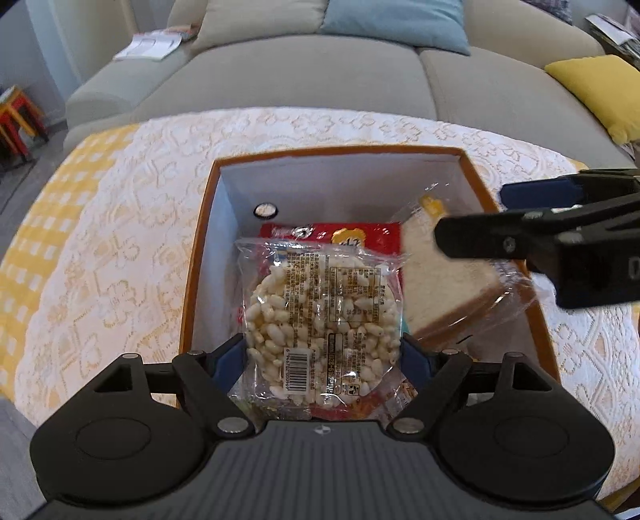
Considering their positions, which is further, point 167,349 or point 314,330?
point 167,349

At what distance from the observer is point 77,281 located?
0.300m

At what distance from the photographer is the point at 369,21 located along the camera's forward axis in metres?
0.619

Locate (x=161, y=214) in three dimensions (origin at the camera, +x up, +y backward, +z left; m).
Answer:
(0.070, -0.348, 0.211)

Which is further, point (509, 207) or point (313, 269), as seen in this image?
point (509, 207)

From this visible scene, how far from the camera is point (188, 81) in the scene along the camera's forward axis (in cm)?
58.7

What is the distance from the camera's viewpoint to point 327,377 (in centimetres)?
12.5

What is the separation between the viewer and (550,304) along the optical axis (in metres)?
0.268

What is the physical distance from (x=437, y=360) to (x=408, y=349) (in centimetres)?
2.0

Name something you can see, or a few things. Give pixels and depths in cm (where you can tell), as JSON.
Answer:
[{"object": "red foil snack bag", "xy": [372, 236], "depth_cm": 24.0}, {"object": "lace tablecloth", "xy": [120, 224]}]

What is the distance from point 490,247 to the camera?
3.81 inches

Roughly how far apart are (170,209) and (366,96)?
1.327ft

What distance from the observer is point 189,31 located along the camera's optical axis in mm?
735

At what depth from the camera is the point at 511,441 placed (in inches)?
1.85

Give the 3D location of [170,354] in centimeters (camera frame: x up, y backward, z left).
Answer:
(-8.5, -25.6, 14.7)

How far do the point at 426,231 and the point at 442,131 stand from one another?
30.5 cm

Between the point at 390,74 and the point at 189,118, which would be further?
the point at 390,74

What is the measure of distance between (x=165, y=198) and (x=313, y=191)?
234mm
